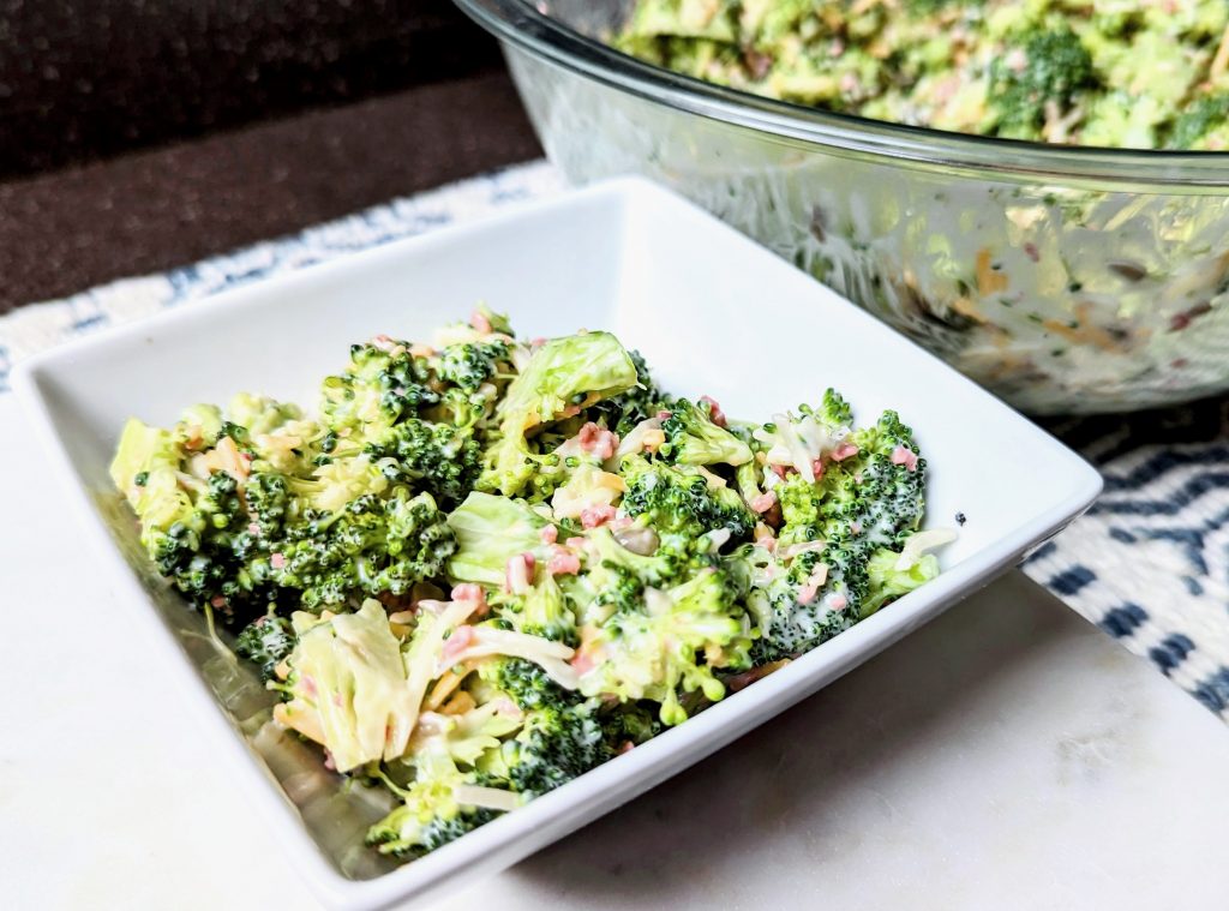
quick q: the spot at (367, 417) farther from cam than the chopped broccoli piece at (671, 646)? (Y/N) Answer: Y
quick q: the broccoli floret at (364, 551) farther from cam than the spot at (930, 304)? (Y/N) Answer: N
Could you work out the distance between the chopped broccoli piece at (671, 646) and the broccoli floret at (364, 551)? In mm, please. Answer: 51 mm
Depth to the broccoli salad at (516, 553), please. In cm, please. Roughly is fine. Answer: 24 cm
